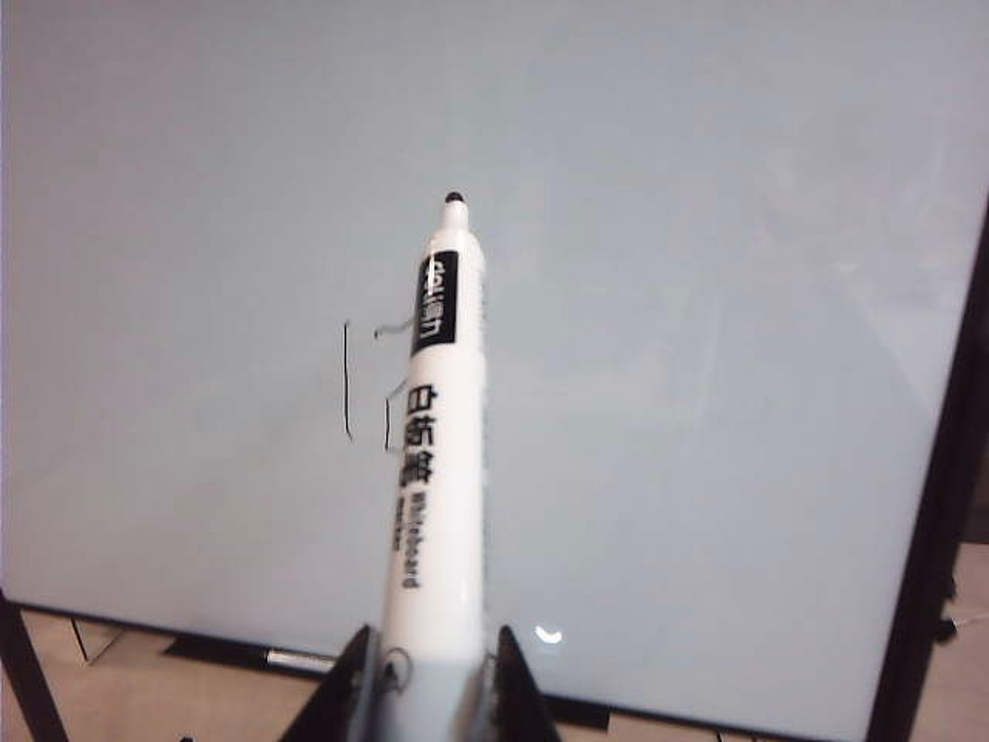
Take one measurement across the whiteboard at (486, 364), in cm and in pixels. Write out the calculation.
Physical span ≈ 100.7 cm
Opposite edges: (13, 358), (946, 371)
Span in the image = √((946 − 13)² + (371 − 358)²) = 933 px
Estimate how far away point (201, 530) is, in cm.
89.2
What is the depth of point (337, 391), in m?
0.760
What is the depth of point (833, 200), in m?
0.570
